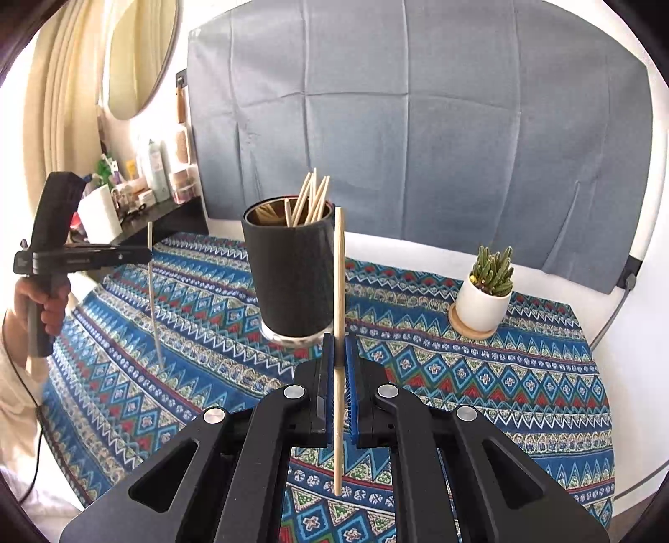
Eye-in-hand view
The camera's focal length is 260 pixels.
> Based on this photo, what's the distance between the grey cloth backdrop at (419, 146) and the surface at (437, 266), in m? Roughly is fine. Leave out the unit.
0.25
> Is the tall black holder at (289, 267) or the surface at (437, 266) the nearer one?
tall black holder at (289, 267)
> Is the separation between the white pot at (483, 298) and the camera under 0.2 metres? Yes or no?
No.
